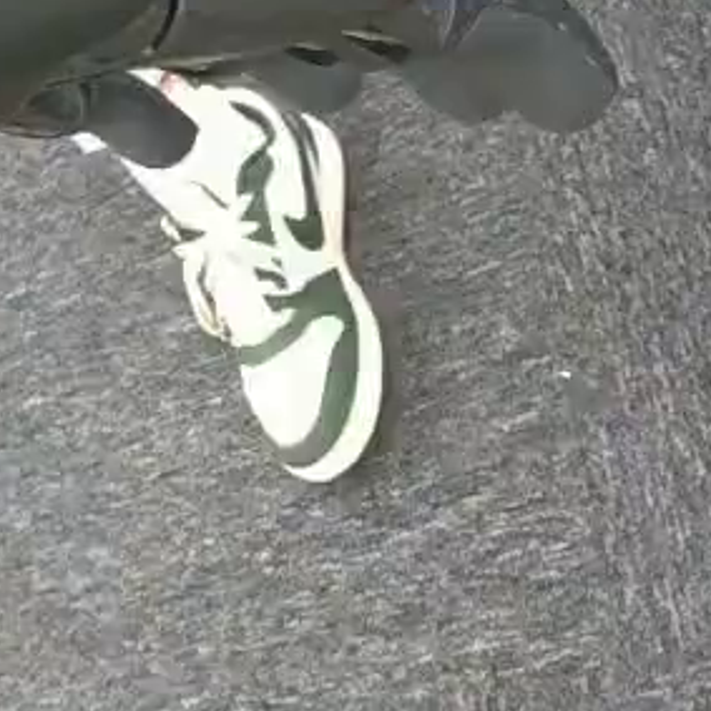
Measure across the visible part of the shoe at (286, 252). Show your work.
Actual size ≈ 10.0 cm
Opposite edges: (189, 298), (342, 227)
Size in the image = √((342 − 189)² + (298 − 227)²) = 169 px
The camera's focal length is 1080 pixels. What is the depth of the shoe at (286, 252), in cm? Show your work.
Distance from the camera = focal length × actual size ÷ size in the image = 1080 × 10.0 ÷ 169 = 63.9 cm
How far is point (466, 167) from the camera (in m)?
0.64
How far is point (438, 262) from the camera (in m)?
0.64
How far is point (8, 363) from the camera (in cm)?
79.0
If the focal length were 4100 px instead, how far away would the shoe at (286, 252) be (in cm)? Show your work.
Distance from the camera = focal length × actual size ÷ size in the image = 4100 × 10.0 ÷ 169 = 242.6 cm
